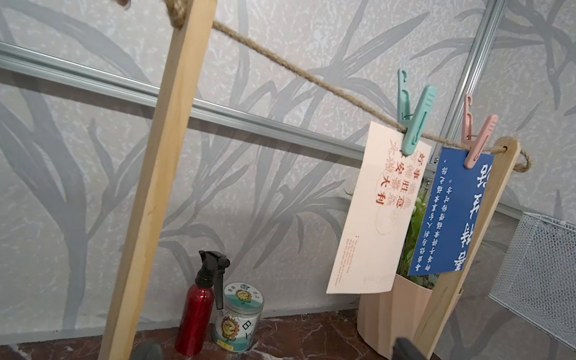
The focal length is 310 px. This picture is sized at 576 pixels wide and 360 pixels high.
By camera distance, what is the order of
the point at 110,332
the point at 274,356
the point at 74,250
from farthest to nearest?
1. the point at 274,356
2. the point at 74,250
3. the point at 110,332

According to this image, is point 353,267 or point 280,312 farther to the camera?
point 280,312

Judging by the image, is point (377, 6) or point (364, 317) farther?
point (364, 317)

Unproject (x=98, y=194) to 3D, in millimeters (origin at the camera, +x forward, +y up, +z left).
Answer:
(494, -21, 306)

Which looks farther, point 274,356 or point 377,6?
point 377,6

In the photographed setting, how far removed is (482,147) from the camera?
13.88 inches

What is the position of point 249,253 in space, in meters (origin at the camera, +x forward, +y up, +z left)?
(0.685, -0.149, 0.086)

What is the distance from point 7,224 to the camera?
442 millimetres

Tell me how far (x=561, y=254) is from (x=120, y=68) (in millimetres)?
887

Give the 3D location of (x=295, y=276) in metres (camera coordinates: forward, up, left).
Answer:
(0.775, -0.221, -0.017)

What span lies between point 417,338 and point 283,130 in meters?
0.383

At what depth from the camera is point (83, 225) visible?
1.630 feet

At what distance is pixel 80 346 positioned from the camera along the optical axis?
0.483 metres

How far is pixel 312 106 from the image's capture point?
2.156 feet

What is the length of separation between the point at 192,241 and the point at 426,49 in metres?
0.681

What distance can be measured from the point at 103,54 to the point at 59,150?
14.7cm

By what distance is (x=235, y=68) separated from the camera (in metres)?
0.550

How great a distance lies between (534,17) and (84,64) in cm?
95.6

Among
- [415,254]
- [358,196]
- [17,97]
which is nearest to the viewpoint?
[358,196]

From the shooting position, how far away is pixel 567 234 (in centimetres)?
65.7

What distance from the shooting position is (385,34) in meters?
0.695

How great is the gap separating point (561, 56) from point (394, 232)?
0.711 meters

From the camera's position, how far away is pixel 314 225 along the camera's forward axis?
2.491ft
